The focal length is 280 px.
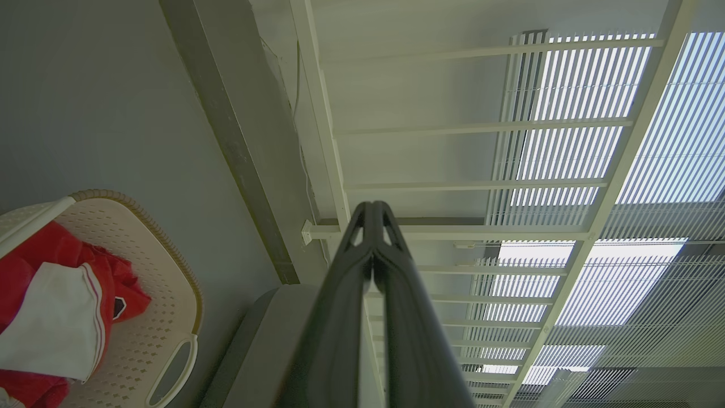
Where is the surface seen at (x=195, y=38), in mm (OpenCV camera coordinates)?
(-342, -323, 562)

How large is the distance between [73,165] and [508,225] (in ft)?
3.669

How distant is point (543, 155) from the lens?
91.9 centimetres

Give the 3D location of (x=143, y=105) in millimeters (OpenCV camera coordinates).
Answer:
(-401, -166, 500)

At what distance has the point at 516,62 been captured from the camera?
0.816 meters

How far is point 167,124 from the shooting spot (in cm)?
55.4

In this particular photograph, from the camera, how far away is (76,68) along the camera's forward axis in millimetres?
389

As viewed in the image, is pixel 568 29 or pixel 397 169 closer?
pixel 568 29

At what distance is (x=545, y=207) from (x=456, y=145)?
1.318ft

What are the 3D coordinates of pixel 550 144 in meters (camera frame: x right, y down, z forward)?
(0.625, -0.165, 0.894)

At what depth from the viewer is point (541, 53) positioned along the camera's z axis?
31.50 inches

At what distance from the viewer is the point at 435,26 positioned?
81.3 centimetres

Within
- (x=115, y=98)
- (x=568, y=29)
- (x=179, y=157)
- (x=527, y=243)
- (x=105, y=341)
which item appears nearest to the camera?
(x=105, y=341)

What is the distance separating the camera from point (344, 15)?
0.817 meters

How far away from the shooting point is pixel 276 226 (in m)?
0.852

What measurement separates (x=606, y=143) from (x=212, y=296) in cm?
123.7

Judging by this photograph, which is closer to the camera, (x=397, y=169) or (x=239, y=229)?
(x=239, y=229)

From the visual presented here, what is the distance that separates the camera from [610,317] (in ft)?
4.312

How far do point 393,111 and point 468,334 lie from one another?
113.1 cm

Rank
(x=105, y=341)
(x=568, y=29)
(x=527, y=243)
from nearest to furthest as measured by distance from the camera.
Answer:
(x=105, y=341) < (x=568, y=29) < (x=527, y=243)

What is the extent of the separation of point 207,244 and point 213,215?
73mm

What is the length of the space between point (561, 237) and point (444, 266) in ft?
1.356

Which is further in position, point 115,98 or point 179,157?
point 179,157
